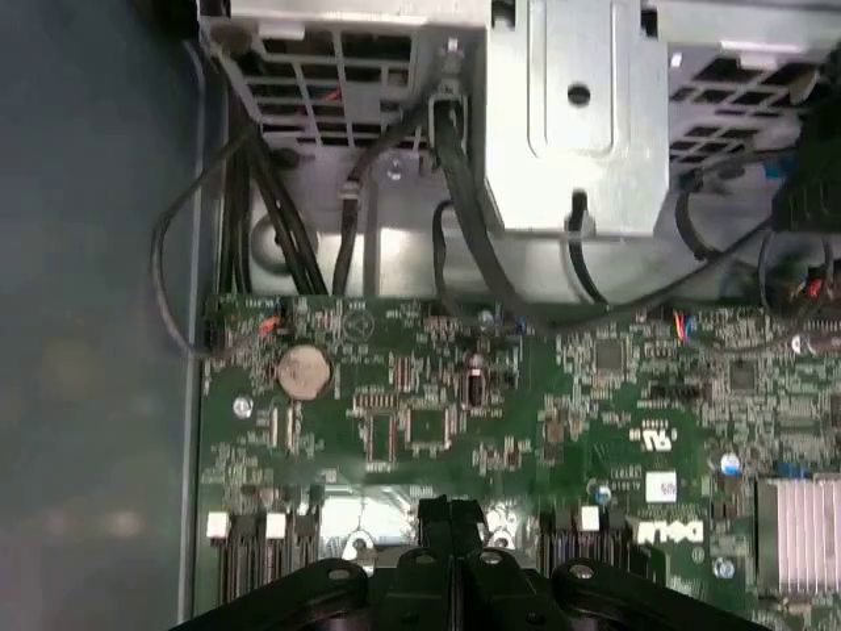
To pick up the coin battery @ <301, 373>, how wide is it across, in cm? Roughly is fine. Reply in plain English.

The coin battery @ <301, 373> has a width of 2 centimeters.

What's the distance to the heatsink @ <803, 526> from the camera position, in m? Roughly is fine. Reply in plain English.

The distance from the camera to the heatsink @ <803, 526> is 0.21 meters.

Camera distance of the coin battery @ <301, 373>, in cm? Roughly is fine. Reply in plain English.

The estimated depth of the coin battery @ <301, 373> from the camera is 20 centimeters.

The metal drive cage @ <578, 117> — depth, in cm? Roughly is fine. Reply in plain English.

The distance between the lens and the metal drive cage @ <578, 117> is 13 centimeters.

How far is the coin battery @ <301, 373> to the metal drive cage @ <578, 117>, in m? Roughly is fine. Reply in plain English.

As the crow flies, the coin battery @ <301, 373> to the metal drive cage @ <578, 117> is 0.13 meters.

